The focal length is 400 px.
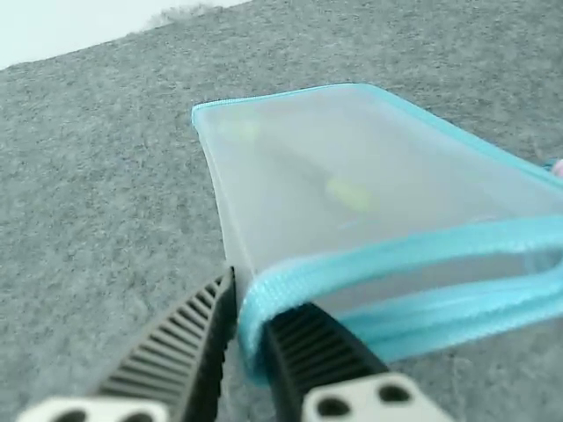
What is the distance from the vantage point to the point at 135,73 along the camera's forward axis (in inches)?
13.41

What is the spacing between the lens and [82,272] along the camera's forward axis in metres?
0.227

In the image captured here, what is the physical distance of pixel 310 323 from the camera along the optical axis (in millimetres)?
99

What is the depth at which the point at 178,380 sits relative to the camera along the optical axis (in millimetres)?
80

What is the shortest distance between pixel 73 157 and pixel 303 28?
218mm

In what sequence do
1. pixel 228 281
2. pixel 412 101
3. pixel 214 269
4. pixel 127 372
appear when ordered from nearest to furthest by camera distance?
pixel 127 372 → pixel 228 281 → pixel 214 269 → pixel 412 101

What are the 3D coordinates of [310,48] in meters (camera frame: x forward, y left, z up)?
(0.331, -0.025, 0.138)

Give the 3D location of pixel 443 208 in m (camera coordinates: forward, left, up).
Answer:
(0.193, -0.079, 0.003)

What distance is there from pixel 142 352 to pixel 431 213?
0.151 meters

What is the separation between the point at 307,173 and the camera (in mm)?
217

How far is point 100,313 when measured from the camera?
211mm

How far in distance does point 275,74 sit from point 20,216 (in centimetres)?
21.0

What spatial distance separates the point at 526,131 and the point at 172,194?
0.226m

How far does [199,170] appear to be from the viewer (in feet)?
0.851

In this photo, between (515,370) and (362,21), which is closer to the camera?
(515,370)

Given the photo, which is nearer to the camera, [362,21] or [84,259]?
[84,259]

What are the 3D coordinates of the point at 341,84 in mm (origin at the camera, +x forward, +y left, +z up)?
(300, -46, 98)

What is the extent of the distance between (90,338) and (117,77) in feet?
0.752

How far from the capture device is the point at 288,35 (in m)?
0.346

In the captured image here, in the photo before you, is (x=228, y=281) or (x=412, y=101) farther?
(x=412, y=101)

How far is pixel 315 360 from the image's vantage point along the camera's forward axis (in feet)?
0.281

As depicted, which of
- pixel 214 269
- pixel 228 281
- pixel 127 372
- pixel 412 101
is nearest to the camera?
pixel 127 372

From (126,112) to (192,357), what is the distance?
26.8 cm
